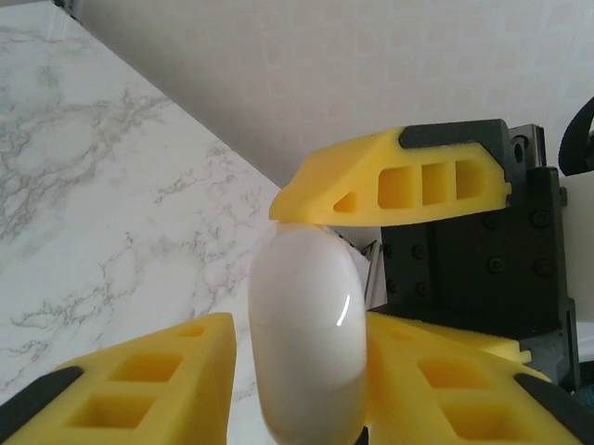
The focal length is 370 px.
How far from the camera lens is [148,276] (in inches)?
16.72

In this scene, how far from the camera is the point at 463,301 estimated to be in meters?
0.138

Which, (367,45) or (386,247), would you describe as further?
(367,45)

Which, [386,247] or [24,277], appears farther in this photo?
[24,277]

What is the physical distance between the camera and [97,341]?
1.168 ft

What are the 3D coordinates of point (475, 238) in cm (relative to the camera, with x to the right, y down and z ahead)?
(6.6, 0.6, 13.2)

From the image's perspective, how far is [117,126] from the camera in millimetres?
522

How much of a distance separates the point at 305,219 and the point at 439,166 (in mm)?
40

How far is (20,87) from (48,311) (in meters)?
0.305

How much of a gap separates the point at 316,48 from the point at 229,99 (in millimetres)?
191

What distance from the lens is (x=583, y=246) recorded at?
11.5cm

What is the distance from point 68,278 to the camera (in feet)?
1.219

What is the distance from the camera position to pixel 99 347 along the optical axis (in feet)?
1.163

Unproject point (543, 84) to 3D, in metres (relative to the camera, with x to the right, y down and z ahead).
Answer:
(0.357, -0.197, 0.516)

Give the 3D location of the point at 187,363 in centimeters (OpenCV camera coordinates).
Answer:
(-1.9, 2.5, 6.5)

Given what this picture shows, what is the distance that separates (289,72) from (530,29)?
350 millimetres

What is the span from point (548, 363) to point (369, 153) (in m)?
0.081

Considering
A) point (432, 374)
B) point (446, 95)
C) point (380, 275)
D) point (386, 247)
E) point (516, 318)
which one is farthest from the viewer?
point (380, 275)

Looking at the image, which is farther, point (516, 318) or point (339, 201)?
point (516, 318)

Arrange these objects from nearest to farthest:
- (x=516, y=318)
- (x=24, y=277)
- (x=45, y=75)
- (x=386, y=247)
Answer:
(x=516, y=318), (x=386, y=247), (x=24, y=277), (x=45, y=75)

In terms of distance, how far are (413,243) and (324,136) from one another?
0.540 metres

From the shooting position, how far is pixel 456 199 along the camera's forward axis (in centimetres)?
9.8

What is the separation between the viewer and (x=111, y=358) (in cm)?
6.6
